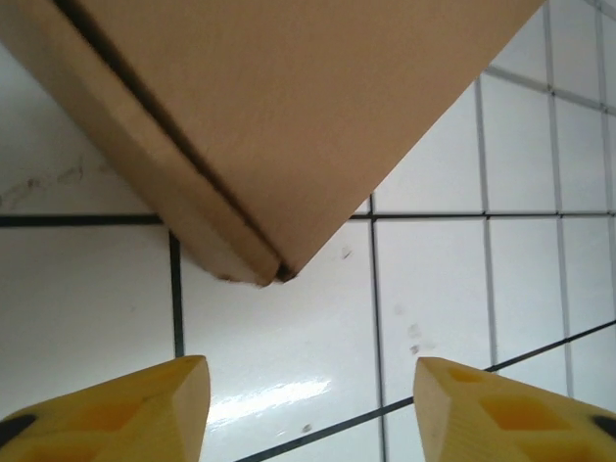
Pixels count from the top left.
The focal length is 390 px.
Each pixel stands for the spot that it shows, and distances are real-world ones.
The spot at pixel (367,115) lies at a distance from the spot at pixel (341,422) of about 139 mm.
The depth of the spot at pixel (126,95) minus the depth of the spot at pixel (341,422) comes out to -90 mm.
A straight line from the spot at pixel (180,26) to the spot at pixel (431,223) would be 169 mm long.
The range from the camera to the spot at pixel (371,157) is 131 mm.
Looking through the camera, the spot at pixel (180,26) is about 98 mm away.
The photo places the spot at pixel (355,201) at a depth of 126 mm.
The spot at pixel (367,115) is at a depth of 130 mm.
